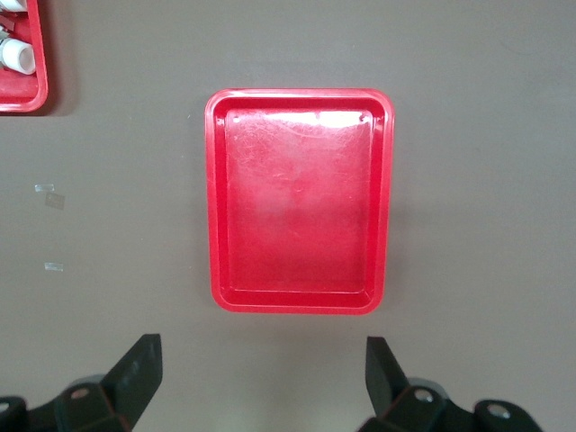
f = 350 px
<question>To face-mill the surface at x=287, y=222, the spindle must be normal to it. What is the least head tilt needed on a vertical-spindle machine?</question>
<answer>0 deg</answer>
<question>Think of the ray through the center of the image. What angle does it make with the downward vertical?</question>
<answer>11 deg</answer>
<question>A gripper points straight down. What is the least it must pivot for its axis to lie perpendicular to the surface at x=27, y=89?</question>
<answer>4 deg</answer>
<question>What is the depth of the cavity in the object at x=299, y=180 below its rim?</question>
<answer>0.030 metres</answer>
